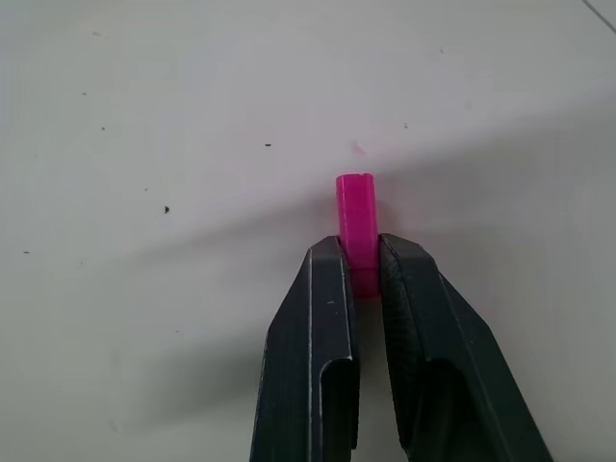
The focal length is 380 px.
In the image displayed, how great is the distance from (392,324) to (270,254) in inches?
1.75

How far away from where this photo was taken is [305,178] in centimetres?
11.4

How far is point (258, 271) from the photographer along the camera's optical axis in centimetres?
10.8

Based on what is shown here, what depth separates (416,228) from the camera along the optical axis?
11.0 centimetres

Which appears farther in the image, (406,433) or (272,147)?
(272,147)

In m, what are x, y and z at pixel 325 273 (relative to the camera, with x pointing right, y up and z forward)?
(0.004, -0.008, 0.074)

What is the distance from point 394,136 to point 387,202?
0.021 metres

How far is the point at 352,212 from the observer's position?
0.093 m

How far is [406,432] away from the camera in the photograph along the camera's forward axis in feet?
0.224

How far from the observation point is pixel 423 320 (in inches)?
2.52

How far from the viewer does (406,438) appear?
69 millimetres

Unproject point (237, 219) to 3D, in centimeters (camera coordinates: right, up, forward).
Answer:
(-2.0, 0.3, 11.4)

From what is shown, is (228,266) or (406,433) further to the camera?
(228,266)

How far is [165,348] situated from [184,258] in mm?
25

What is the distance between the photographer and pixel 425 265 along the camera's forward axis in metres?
0.074

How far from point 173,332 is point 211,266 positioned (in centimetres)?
2.0

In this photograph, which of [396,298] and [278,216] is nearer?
[396,298]

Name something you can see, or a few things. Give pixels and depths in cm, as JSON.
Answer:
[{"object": "short pink cap", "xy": [355, 206], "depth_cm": 9.4}]
